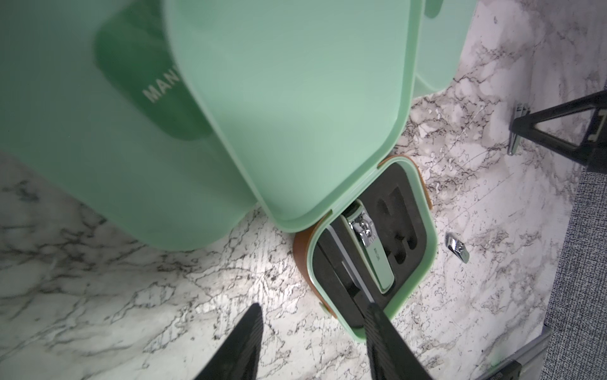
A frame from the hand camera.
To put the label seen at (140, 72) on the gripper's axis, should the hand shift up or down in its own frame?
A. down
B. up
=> B
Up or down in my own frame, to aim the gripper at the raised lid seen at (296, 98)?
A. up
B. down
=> A
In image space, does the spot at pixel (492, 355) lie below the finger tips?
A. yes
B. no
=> A
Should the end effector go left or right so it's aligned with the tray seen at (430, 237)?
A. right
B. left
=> A
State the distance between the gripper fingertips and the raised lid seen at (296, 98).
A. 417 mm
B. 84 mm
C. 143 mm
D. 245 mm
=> B
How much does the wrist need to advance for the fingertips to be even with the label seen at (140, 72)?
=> 15 mm
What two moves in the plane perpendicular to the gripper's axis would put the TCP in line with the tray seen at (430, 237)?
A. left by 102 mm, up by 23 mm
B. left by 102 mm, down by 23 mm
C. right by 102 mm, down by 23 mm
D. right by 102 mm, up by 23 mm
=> C
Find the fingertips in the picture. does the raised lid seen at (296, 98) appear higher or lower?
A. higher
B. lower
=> A
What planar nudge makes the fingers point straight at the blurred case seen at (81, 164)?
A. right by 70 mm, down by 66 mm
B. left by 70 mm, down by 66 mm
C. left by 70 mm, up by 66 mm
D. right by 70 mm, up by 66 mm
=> C
